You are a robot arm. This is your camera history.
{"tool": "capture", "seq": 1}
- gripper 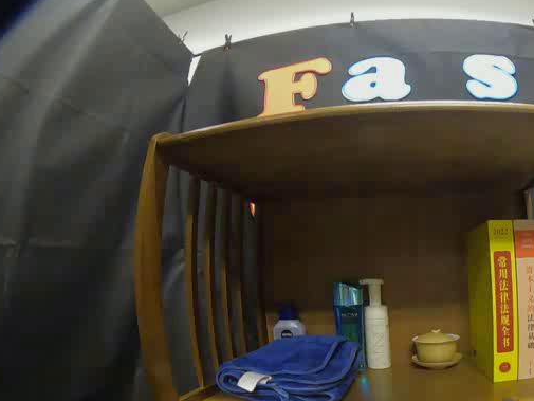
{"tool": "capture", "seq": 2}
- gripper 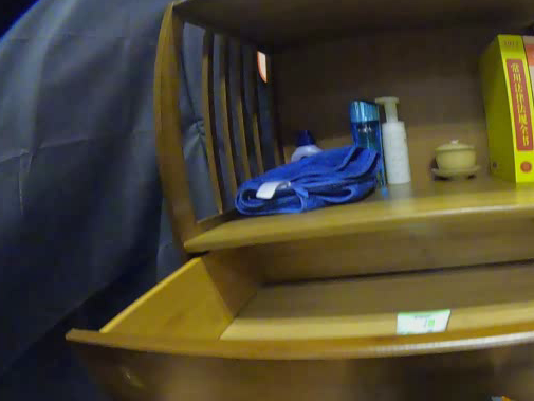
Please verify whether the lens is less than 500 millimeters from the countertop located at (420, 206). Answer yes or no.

yes

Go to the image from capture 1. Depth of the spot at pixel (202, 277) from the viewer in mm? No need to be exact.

570 millimeters

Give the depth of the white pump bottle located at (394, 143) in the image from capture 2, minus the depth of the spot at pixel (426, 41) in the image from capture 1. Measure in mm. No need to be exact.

-413 millimeters

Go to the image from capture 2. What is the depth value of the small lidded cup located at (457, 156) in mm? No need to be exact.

552 millimeters

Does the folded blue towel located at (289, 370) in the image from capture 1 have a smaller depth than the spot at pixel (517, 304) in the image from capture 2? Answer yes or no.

no

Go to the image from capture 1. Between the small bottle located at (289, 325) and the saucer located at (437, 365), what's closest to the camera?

the saucer

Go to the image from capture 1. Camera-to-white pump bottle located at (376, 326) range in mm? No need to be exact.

576 millimeters

